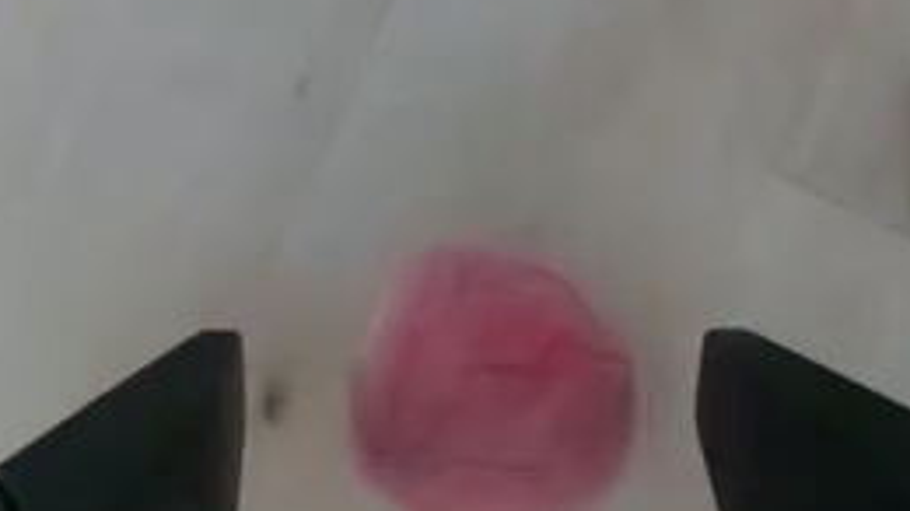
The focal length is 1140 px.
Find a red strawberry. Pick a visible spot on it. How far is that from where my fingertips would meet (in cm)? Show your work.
Where the fingertips would meet: pixel (481, 390), depth ≈ 11.0 cm
Red strawberry: pixel (495, 393), depth ≈ 11.9 cm
Forward = object depth - fingertip depth = 11.9 - 11.0 = 0.9 cm
Right of the fingertips ≈ 0.2 cm
Down from the fingertips ≈ 0.2 cm
Distance = sqrt(forward^2 + right^2 + down^2) = sqrt(0.9^2 + 0.2^2 + 0.2^2) = 0.9 cm
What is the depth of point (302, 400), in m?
0.131
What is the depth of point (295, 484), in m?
0.131
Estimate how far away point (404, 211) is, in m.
0.130
